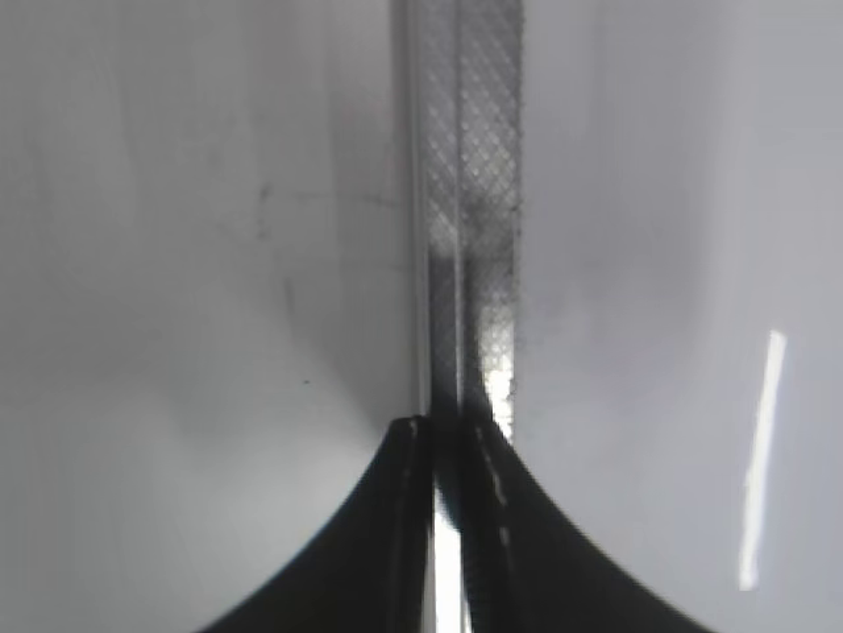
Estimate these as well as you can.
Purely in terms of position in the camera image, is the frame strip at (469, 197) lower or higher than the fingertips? higher
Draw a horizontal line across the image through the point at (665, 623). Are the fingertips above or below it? above
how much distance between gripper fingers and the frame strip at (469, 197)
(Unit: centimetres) 5.0 centimetres
